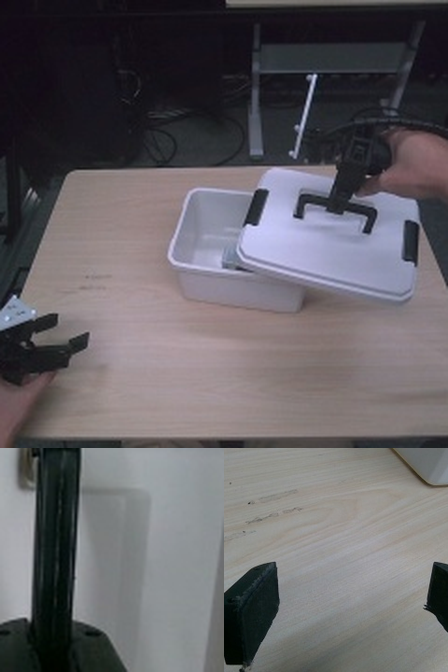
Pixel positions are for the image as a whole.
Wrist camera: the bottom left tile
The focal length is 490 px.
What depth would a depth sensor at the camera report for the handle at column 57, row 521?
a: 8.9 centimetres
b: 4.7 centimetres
a: 8.9 centimetres

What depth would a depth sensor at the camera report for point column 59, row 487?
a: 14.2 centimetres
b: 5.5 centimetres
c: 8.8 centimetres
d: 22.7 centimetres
c: 8.8 centimetres

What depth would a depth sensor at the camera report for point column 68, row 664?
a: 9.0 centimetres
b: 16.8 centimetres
a: 9.0 centimetres

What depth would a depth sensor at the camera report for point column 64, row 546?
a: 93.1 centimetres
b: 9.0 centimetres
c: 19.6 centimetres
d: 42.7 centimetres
b: 9.0 centimetres

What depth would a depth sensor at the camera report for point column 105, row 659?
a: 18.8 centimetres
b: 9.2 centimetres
b: 9.2 centimetres

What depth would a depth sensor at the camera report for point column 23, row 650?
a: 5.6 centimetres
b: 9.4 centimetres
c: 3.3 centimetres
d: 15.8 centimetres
b: 9.4 centimetres

